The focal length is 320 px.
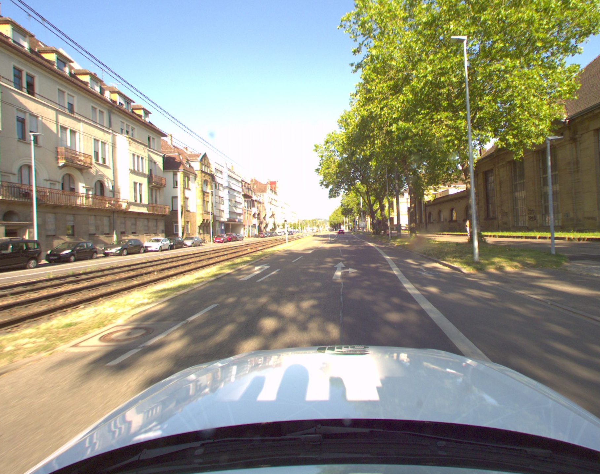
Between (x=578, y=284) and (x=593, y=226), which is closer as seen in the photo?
(x=578, y=284)

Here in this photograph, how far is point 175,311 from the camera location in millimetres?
6824

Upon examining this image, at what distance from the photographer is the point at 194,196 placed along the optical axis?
5735cm

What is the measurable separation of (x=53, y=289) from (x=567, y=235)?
25.8 metres

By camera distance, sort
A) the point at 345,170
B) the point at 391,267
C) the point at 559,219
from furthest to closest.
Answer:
the point at 345,170
the point at 559,219
the point at 391,267

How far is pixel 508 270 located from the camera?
10074mm

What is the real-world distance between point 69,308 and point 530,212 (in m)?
30.5

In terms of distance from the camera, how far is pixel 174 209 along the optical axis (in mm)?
53260

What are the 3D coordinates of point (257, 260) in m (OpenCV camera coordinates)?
(-2.11, 1.20, 17.36)

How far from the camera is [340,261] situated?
1617cm

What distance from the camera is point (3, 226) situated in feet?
82.0

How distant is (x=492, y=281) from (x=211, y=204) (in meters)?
58.1

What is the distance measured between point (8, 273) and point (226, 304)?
20.4 m

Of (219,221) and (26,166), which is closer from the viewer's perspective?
(26,166)

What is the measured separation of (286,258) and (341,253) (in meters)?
4.25

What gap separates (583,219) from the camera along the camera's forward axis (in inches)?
774

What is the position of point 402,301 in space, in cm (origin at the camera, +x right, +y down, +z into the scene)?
(228, 139, 683)

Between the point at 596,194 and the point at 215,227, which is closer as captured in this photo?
the point at 596,194

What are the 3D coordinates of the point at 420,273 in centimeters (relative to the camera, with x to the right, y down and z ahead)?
(436, 130, 1103)

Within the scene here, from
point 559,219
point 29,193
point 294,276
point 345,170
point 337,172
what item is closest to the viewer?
point 294,276

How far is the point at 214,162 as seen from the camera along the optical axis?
6704 centimetres

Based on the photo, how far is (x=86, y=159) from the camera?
33.0m

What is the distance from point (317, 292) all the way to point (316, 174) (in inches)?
1641
